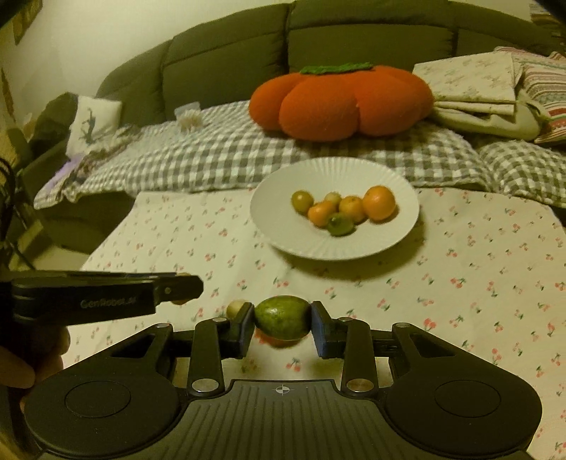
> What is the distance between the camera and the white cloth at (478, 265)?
0.237 meters
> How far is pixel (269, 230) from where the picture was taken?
0.295 meters
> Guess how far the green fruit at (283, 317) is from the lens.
0.122 meters
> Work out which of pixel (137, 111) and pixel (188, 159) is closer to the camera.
pixel (188, 159)
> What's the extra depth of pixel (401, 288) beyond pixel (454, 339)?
0.057 meters
